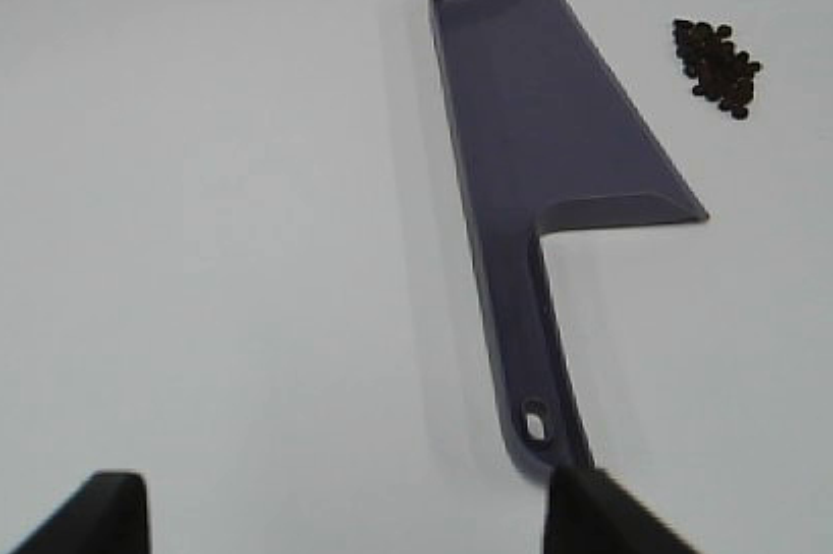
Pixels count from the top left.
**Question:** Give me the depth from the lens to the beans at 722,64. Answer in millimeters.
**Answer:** 543 mm.

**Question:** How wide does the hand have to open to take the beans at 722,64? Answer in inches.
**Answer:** 1.5 in.

